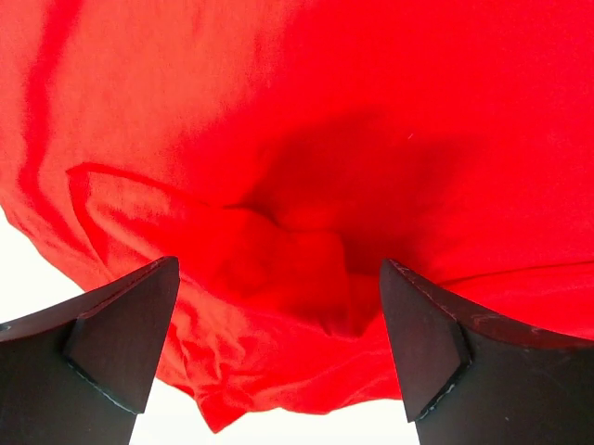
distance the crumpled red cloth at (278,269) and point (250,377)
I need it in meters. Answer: Straight line: 0.152 meters.
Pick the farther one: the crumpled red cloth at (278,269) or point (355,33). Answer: The farther one is the crumpled red cloth at (278,269).
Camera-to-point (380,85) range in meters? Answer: Approximately 0.145 meters.
